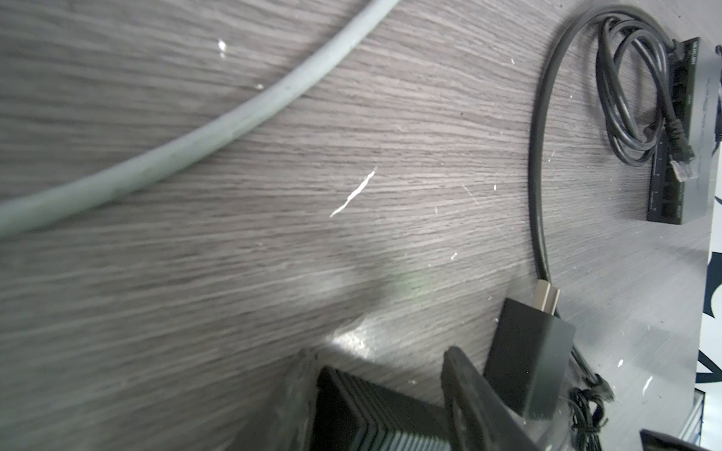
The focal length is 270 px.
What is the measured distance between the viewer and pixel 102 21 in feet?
0.214

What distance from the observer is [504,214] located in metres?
0.147

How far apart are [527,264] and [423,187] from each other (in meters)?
0.097

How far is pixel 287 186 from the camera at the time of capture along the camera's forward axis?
0.296ft

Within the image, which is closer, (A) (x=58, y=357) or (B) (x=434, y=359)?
(A) (x=58, y=357)

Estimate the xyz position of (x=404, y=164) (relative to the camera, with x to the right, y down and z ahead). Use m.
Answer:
(0.018, -0.024, 0.111)

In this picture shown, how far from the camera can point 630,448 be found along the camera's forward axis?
30.6cm

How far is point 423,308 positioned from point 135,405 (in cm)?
10.1

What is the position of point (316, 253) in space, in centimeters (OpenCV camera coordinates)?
(-1.5, 0.9, 9.8)

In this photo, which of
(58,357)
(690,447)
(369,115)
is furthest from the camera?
(690,447)

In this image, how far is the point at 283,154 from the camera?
88mm

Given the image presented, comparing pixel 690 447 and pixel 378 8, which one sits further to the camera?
pixel 690 447

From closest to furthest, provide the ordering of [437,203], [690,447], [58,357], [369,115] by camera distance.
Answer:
[58,357]
[369,115]
[437,203]
[690,447]

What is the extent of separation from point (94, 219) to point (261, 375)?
2.43 inches

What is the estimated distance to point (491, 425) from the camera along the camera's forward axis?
63mm

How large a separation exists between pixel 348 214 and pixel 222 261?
4.3 cm

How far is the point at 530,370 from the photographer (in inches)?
5.35

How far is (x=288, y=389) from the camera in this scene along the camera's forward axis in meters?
0.081

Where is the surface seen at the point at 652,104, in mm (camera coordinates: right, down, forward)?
(282, -109, 241)

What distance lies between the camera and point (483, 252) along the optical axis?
0.142 meters

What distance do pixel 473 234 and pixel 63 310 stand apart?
143 mm

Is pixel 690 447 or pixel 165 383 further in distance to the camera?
pixel 690 447

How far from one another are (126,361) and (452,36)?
15.4 cm
